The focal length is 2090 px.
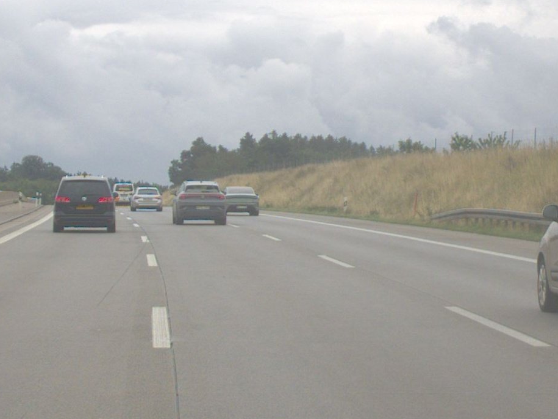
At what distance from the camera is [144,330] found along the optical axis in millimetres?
21278

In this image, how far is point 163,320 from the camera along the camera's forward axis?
22.9 meters

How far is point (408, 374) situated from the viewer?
16.7 m

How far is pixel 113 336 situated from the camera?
66.9 feet

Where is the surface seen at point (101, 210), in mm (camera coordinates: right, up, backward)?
(-5056, -33, -59519)

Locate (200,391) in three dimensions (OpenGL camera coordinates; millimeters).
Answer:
(-575, -1322, -15341)

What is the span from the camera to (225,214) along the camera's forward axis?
74273 mm

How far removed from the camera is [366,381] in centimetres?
1606

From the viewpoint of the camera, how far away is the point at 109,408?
14059 mm

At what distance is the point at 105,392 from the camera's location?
49.4 ft

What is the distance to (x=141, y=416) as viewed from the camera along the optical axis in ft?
44.6

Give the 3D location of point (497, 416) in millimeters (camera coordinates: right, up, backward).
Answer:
(1439, -1349, -13801)
